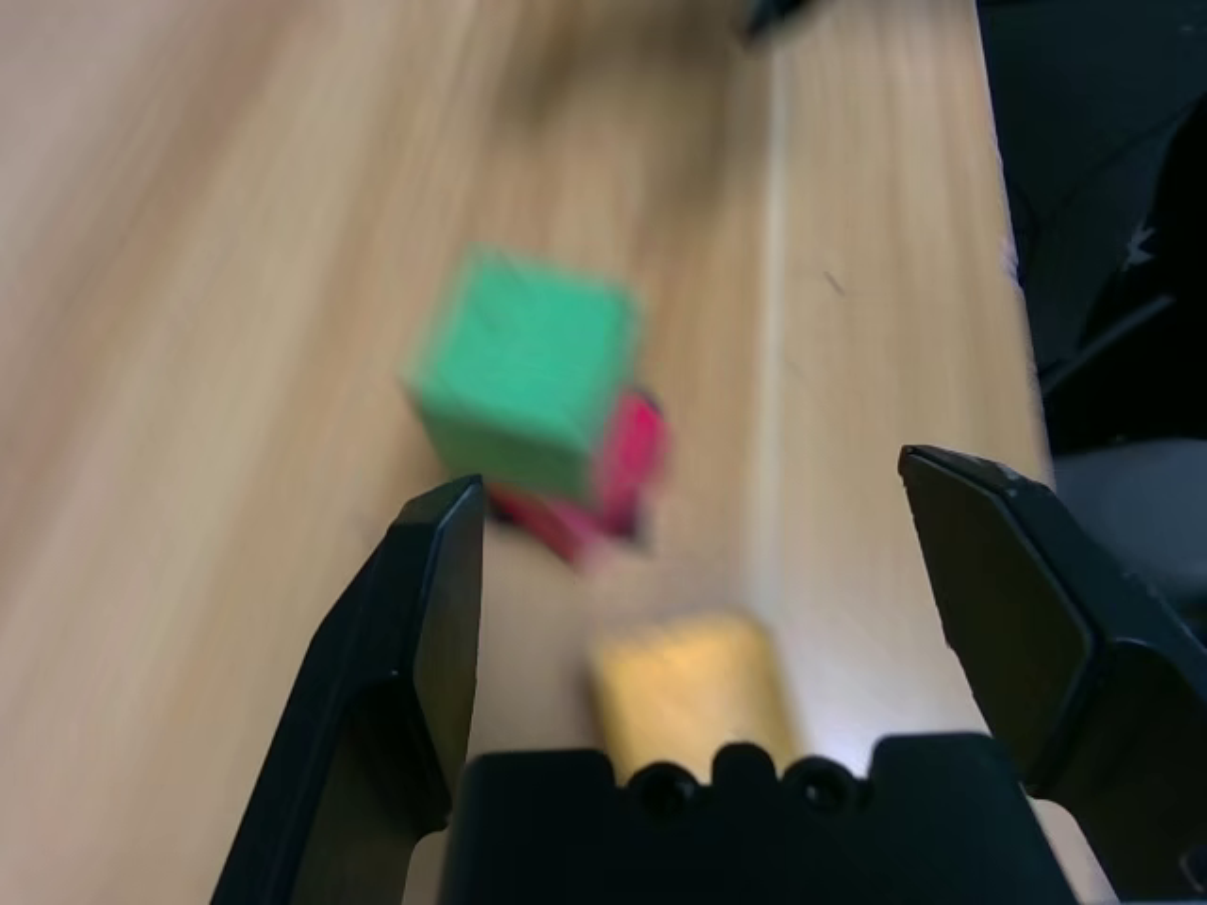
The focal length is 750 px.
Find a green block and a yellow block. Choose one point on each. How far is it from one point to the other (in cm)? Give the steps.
Green block: at (521, 376), depth ≈ 16.4 cm
Yellow block: at (685, 689), depth ≈ 17.2 cm
Difference in the image plane ≈ 8.0 cm
Depth difference = 17.2 − 16.4 = 0.8 cm
Straight-line distance = √(difference in the image plane² + depth difference²) = √(8.0² + 0.8²) = 8.0 cm
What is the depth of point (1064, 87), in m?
1.15
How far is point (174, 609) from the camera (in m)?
0.21
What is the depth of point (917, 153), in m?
0.29
